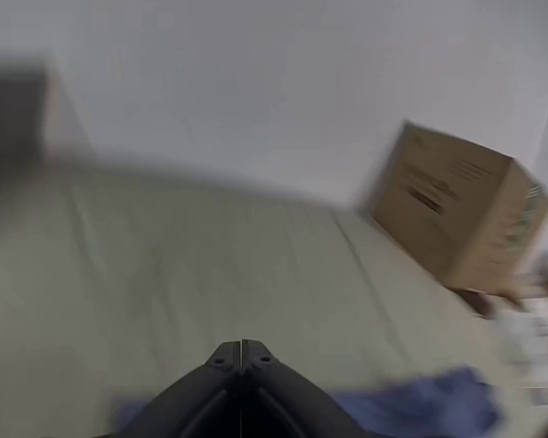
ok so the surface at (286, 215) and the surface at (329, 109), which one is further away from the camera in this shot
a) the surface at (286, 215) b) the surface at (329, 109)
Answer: b
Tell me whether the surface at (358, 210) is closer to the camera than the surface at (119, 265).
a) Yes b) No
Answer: b
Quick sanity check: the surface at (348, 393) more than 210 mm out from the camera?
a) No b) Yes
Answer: b
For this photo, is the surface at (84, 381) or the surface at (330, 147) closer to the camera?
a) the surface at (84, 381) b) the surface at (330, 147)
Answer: a
